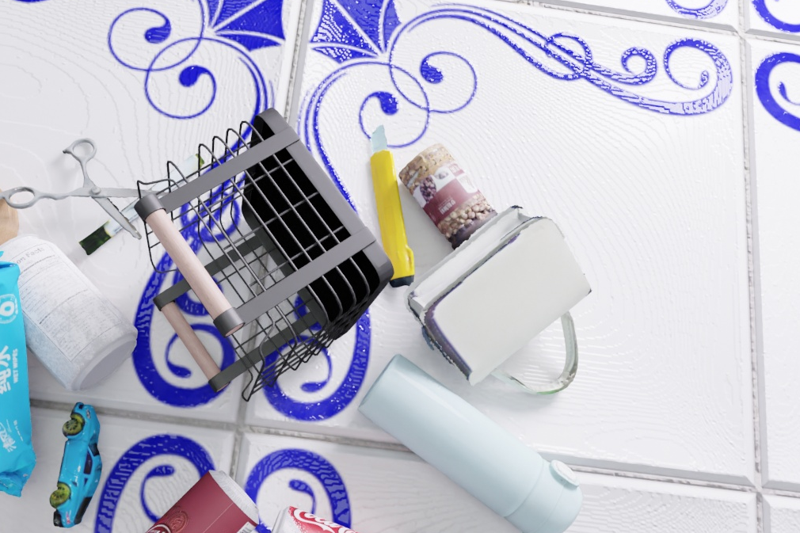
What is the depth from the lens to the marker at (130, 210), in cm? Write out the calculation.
Edges: (85, 252), (202, 161)
True size across the line of sight ~ 14.6 cm
Apparent size = sqrt((202 - 85)**2 + (252 - 161)**2) = 148 px
Focal length ~ 730 px
Depth = focal length * true size / apparent size = 730 * 14.6 / 148 = 72.0 cm
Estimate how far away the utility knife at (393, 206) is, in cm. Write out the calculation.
Edges: (374, 131), (404, 286)
True size across the line of sight ~ 15.9 cm
Apparent size = sqrt((404 - 374)**2 + (286 - 131)**2) = 158 px
Depth = focal length * true size / apparent size = 730 * 15.9 / 158 = 73.5 cm
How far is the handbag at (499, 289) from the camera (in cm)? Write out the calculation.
Edges: (457, 248), (571, 382)
True size across the line of sight ~ 16.6 cm
Apparent size = sqrt((571 - 457)**2 + (382 - 248)**2) = 176 px
Depth = focal length * true size / apparent size = 730 * 16.6 / 176 = 68.9 cm
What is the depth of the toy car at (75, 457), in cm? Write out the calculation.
Edges: (90, 405), (68, 528)
True size across the line of sight ~ 10.9 cm
Apparent size = sqrt((90 - 68)**2 + (528 - 405)**2) = 125 px
Depth = focal length * true size / apparent size = 730 * 10.9 / 125 = 63.7 cm
